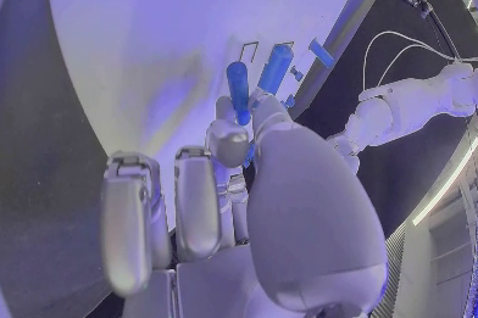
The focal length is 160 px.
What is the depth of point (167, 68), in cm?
9.1
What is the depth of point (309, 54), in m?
0.275
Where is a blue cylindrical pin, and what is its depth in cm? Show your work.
Pixel: (272, 76)
Edge pixels: (265, 63), (285, 72)
Size in the image = √((285 - 265)² + (72 - 63)²) = 22 px
Physical size ≈ 2.1 cm
Depth = focal length · physical size / size in the image = 160 · 2.1 / 22 = 15.3 cm
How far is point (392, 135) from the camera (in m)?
0.306
